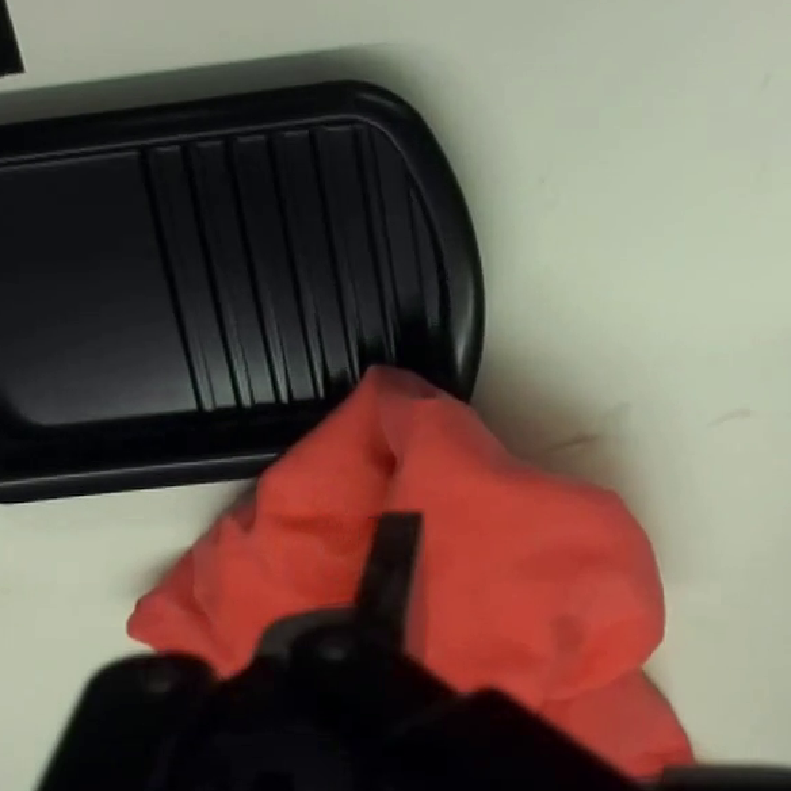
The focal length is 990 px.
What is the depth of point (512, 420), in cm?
43.8
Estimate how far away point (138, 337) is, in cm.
43.1
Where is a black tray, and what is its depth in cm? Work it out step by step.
Location: (138, 276)
Endpoints: (139, 109), (186, 482)
Span in pixels = sqrt((186 - 139)^2 + (482 - 109)^2) = 376 px
Real span ≈ 15.2 cm
Distance = focal length * real span / span in pixels = 990 * 15.2 / 376 = 40.0 cm
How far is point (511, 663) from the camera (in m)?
0.392
